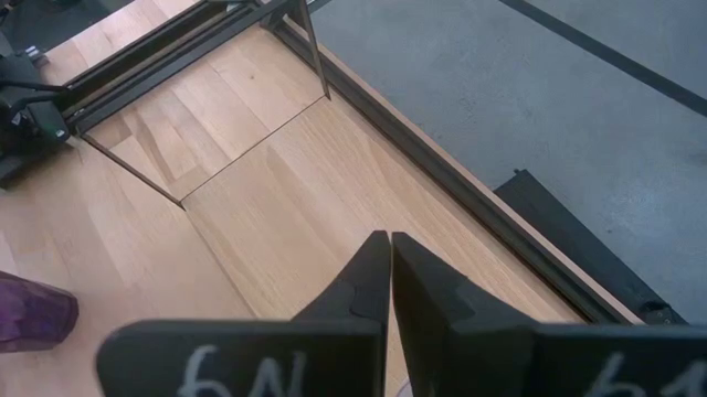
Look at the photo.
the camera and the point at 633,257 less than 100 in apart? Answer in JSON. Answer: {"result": true}
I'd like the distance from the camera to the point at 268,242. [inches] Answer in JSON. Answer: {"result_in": 13.8}
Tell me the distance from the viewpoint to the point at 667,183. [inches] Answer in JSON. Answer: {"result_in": 48.6}
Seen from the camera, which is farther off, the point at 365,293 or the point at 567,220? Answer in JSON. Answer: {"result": "point at 567,220"}
